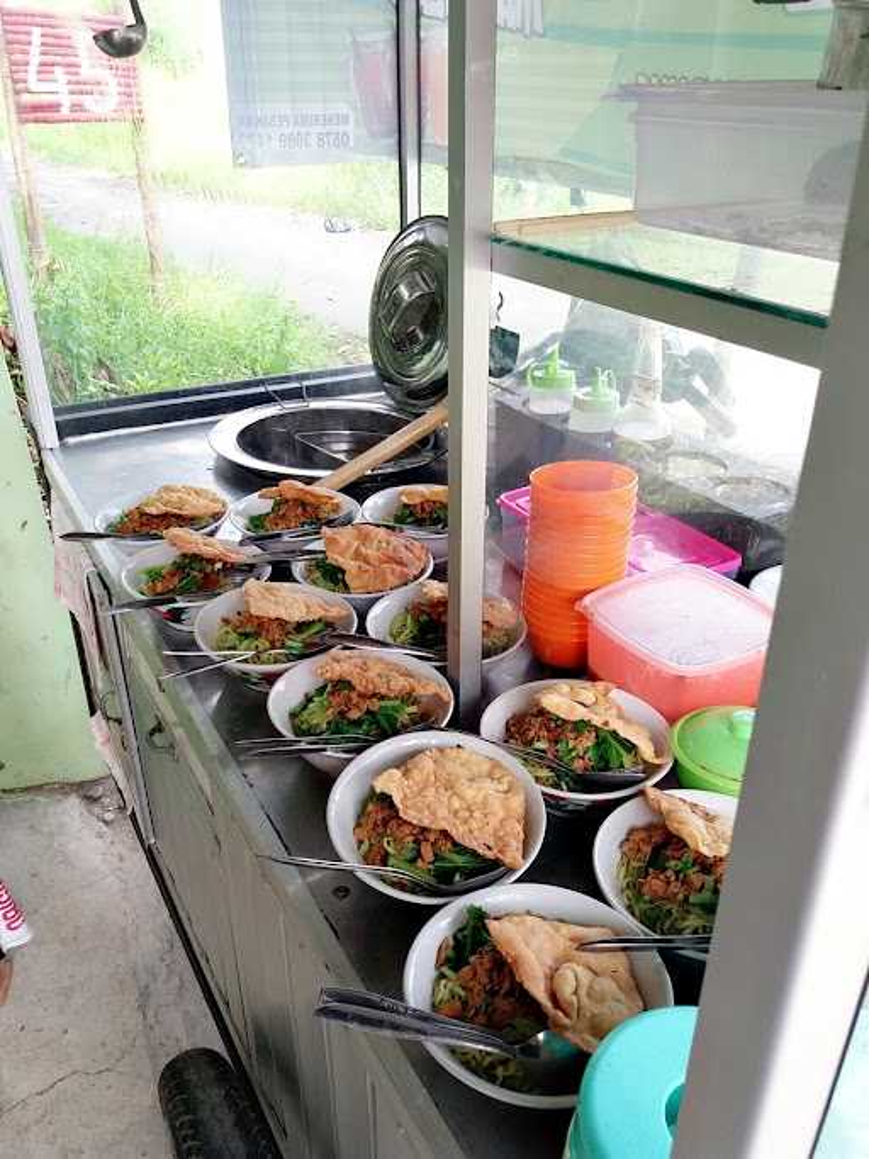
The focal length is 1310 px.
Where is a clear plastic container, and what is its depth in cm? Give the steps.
Pixel: (679, 638)
Edge pixels: (589, 625), (764, 652)
Size in pixels = √((764 − 589)² + (652 − 625)²) = 177 px
Real size ≈ 15.6 cm
Depth = focal length × real size ÷ size in pixels = 1310 × 15.6 ÷ 177 = 115.5 cm
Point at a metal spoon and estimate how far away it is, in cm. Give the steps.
Pixel: (433, 1027)
Edge pixels: (321, 1000), (579, 1068)
Size in pixels = √((579 − 321)² + (1068 − 1000)²) = 267 px
Real size ≈ 18.2 cm
Depth = focal length × real size ÷ size in pixels = 1310 × 18.2 ÷ 267 = 89.3 cm
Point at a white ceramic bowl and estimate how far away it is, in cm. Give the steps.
Pixel: (540, 908)
Edge pixels: (404, 996), (639, 929)
Size in pixels = √((639 − 404)² + (996 − 929)²) = 244 px
Real size ≈ 17.9 cm
Depth = focal length × real size ÷ size in pixels = 1310 × 17.9 ÷ 244 = 96.1 cm
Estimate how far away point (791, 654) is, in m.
0.61
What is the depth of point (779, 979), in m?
0.63
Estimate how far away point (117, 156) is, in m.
1.87
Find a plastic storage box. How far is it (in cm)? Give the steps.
Pixel: (645, 540)
Edge pixels: (501, 520), (740, 557)
Size in pixels = √((740 − 501)² + (557 − 520)²) = 242 px
Real size ≈ 23.5 cm
Depth = focal length × real size ÷ size in pixels = 1310 × 23.5 ÷ 242 = 127.2 cm
